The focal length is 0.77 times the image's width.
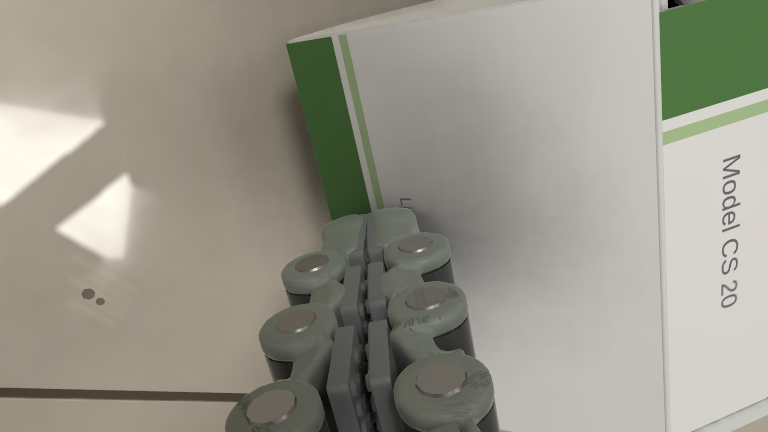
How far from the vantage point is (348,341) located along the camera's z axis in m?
0.105

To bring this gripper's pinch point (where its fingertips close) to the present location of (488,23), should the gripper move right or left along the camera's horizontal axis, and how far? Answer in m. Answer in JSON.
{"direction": "right", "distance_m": 0.025}

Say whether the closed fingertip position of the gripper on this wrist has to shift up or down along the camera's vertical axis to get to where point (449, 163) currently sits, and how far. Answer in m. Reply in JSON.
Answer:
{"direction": "up", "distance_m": 0.028}

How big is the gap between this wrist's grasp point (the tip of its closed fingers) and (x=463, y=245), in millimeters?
25

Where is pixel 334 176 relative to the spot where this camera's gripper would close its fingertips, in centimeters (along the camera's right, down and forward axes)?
(-1.1, -2.6, 1.6)

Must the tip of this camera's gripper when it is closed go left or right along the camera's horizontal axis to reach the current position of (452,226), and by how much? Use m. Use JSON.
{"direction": "right", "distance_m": 0.020}

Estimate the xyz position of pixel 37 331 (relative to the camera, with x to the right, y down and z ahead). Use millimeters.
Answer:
(-107, 36, 185)

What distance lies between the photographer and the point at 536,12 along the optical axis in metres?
0.124

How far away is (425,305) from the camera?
4.27 inches

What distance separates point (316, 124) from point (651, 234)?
0.087 metres

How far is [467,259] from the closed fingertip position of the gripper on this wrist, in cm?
2.6

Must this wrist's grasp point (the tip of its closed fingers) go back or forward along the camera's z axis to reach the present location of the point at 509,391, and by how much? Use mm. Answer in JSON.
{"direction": "forward", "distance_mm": 22}

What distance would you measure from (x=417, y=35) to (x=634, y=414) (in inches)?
4.36

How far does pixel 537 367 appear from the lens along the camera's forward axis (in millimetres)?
163

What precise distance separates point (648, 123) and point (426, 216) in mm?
58

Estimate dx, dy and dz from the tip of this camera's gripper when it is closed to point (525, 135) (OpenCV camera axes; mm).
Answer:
(34, -34, -13)

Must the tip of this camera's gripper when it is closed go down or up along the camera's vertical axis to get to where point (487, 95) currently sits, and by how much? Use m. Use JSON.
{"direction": "up", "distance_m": 0.043}

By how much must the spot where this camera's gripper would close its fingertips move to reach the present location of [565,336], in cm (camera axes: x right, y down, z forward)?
(4.9, 1.6, 0.6)

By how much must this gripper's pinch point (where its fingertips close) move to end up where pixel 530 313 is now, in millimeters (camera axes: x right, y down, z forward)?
(41, 10, 7)

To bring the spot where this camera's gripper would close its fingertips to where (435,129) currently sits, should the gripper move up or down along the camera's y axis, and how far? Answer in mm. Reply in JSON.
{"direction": "up", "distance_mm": 36}
